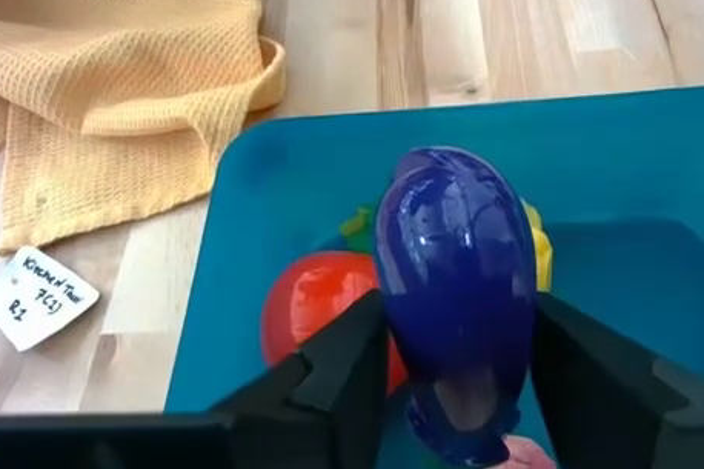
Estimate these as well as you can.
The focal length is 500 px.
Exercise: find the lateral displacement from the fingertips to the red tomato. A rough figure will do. I'd say 38 mm left.
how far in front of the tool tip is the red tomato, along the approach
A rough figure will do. About 49 mm.
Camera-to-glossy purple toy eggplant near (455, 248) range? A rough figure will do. The camera is 79 mm from the glossy purple toy eggplant.
